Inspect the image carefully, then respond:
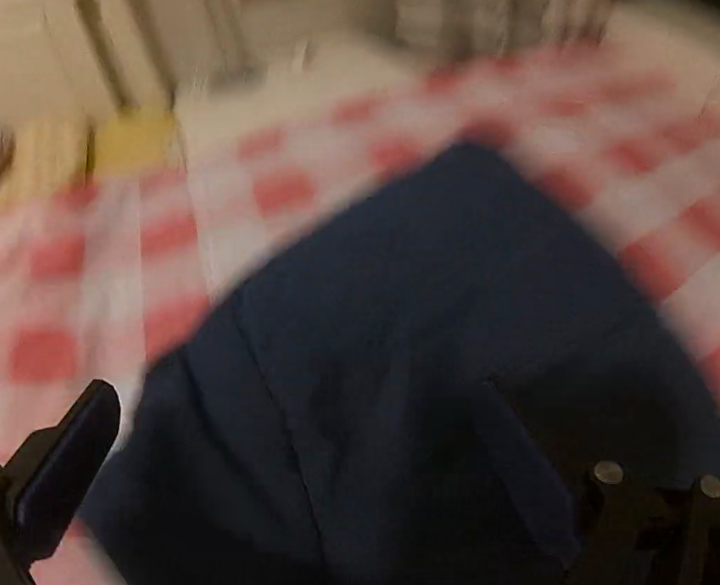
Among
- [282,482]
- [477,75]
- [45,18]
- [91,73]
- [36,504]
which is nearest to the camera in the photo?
[36,504]

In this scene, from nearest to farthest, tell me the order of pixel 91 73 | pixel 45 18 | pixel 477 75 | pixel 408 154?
1. pixel 408 154
2. pixel 477 75
3. pixel 45 18
4. pixel 91 73

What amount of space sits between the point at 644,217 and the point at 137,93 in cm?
102.0

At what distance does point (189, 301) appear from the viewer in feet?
0.99

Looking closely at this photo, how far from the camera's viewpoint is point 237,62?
3.111 feet

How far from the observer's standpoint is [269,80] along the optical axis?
2.856 feet

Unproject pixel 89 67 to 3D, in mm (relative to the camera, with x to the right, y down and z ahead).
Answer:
(-597, -511, 737)

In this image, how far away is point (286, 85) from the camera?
2.752 ft

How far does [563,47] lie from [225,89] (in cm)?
71.8

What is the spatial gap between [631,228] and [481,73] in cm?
30.7

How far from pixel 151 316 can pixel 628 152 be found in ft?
1.51

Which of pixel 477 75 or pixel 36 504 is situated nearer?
pixel 36 504

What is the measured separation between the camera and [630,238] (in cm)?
28.8

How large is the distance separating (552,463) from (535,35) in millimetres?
880

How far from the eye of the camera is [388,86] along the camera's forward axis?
78.8 cm

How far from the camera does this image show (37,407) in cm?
21.8

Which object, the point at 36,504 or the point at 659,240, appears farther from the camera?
the point at 659,240

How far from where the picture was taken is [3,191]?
1.903 feet

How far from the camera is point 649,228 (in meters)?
0.29

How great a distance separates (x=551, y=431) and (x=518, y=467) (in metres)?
0.01

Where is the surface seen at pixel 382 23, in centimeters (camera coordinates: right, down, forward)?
(8.6, -74.8, 104.3)

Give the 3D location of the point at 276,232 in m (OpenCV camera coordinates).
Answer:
(-0.067, -0.048, 0.341)
